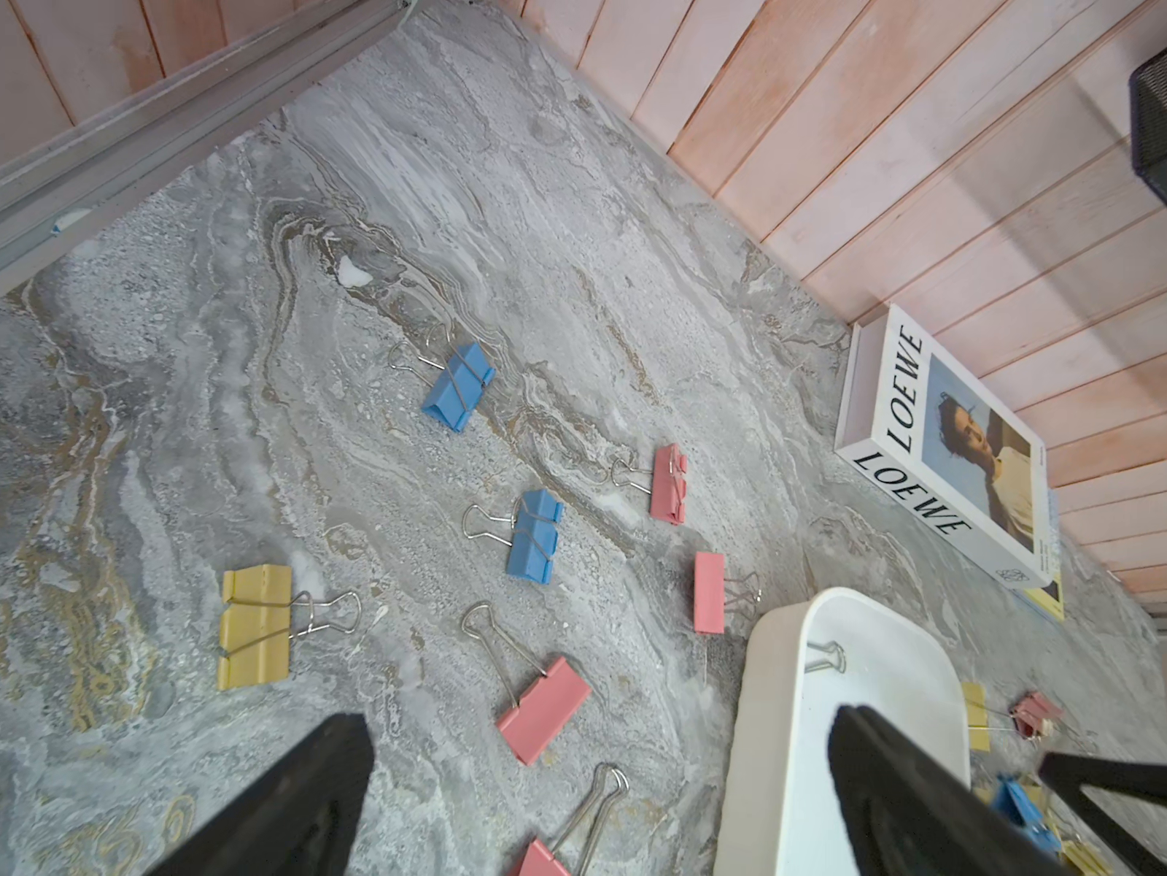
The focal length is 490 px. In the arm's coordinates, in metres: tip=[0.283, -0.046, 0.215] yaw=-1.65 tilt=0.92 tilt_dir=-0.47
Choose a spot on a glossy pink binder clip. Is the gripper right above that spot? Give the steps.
Glossy pink binder clip: pixel (556, 695)
Spot straight below the gripper: (433, 674)
Offset right in the picture ≈ 0.066 m
Offset up in the picture ≈ -0.011 m
Picture right, in the arm's axes = (cos(yaw), sin(yaw)) = (cos(-1.65), sin(-1.65)) = (-0.079, -0.997)
Picture up, in the arm's axes = (-sin(yaw), cos(yaw)) = (0.997, -0.079)
Move = offset right · picture right + offset up · picture up = 0.066 · (-0.079, -0.997) + (-0.011) · (0.997, -0.079) = (-0.016, -0.065) m
Target = tip + move = (0.283, -0.046) + (-0.016, -0.065) = (0.267, -0.111) m
Length of the move = √((-0.016)² + (-0.065)²) = 0.067 m
Lined up (within 0.02 m)? 0.067 ≥ 0.02, so no
